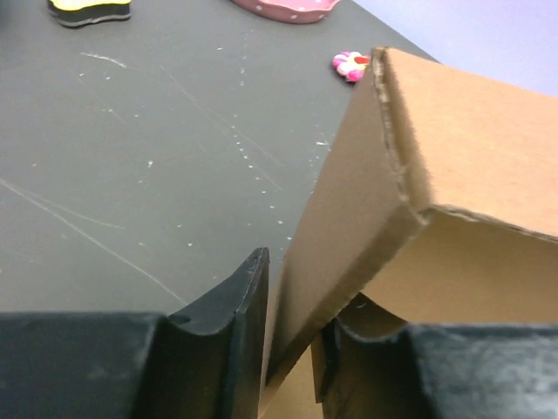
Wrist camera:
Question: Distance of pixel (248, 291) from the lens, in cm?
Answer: It's about 9.4 centimeters away.

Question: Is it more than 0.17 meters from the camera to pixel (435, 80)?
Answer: no

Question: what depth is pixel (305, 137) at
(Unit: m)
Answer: Approximately 0.335 meters.

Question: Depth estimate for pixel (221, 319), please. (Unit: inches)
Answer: Roughly 2.9 inches.

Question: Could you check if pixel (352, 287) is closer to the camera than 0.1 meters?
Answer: yes

